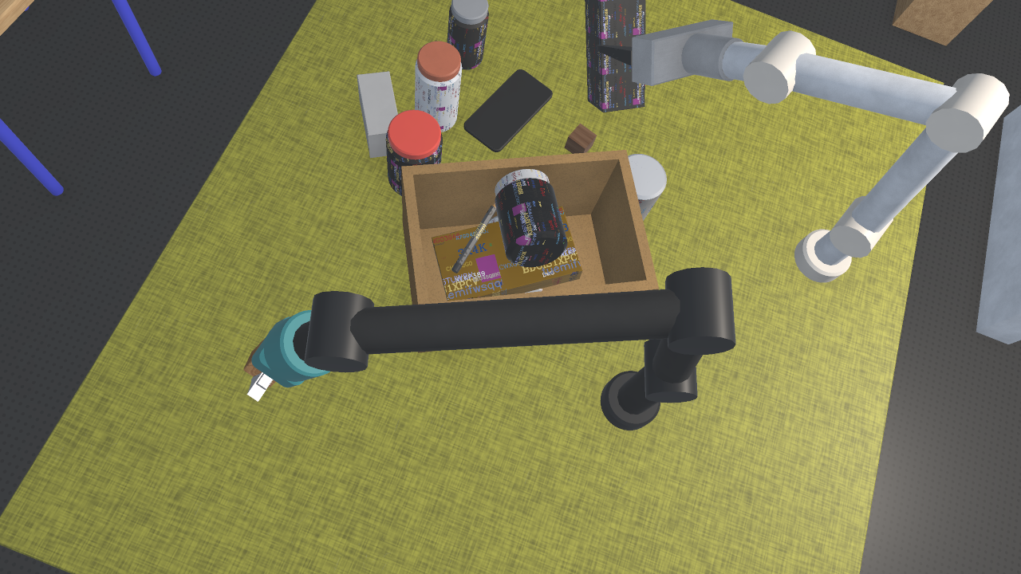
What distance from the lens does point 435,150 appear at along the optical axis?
1.027m

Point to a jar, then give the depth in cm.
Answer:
(468, 30), 112.5 cm

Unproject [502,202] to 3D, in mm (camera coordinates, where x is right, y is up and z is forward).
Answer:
(-11, 107, 951)

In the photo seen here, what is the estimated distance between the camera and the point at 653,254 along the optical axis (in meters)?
1.145

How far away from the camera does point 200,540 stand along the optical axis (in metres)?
0.928

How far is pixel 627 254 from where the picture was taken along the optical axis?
1.003 m

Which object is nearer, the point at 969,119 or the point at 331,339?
the point at 331,339

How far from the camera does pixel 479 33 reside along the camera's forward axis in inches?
44.81

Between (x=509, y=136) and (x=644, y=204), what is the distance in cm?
25.0

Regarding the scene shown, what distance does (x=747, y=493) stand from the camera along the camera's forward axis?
103.4 cm

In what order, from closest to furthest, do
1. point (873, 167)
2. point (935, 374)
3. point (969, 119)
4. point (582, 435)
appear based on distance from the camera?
point (969, 119) → point (582, 435) → point (873, 167) → point (935, 374)

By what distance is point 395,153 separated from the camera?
102.3 centimetres

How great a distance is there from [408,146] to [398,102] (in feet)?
0.670

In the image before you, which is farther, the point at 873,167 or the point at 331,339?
the point at 873,167

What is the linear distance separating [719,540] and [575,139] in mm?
617

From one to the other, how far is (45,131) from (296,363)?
1.408 metres

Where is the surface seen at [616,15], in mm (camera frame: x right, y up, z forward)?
(153, 393, 1084)

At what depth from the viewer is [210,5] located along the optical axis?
6.412 ft
